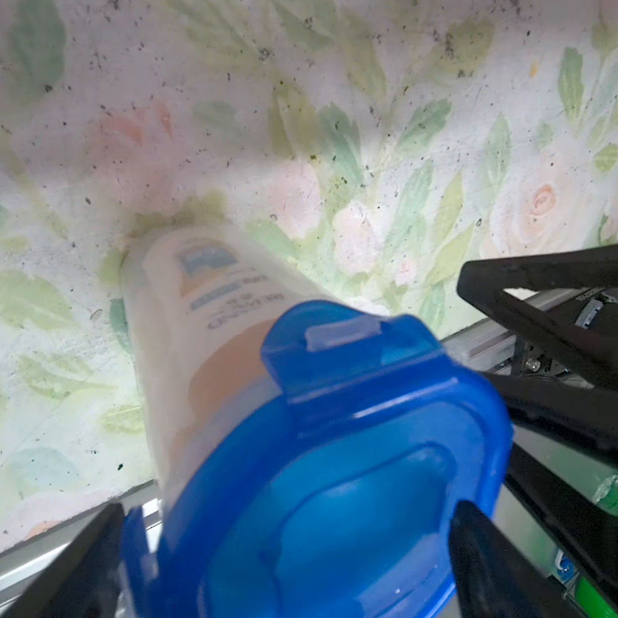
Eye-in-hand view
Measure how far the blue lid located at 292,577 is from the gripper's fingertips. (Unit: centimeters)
0.9
